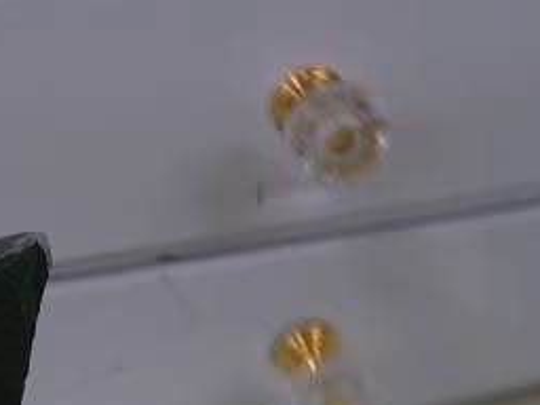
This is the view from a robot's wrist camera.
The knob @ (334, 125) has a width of 1.7 cm.
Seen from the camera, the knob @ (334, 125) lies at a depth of 14.8 cm.
